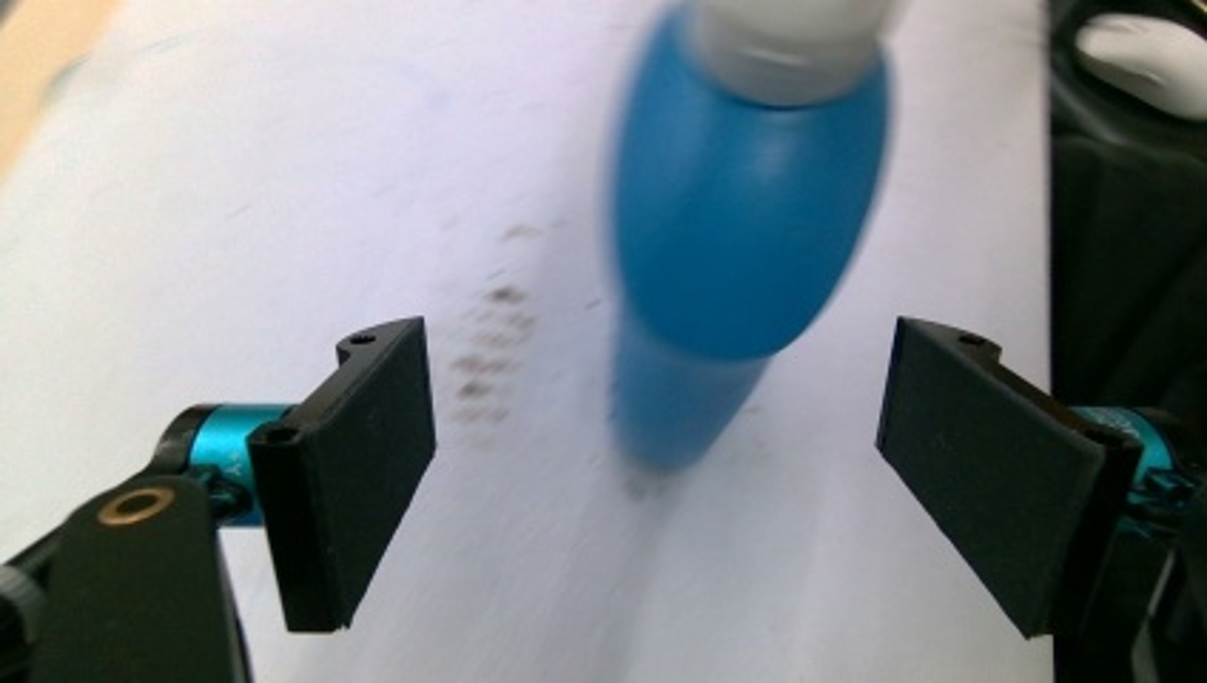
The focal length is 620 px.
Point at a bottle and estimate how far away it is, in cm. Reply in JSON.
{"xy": [755, 118], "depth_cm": 10.1}
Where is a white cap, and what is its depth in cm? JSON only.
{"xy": [787, 49], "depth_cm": 9.2}
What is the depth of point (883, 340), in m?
0.27
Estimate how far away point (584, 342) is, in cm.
27.3
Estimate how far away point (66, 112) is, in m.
0.32
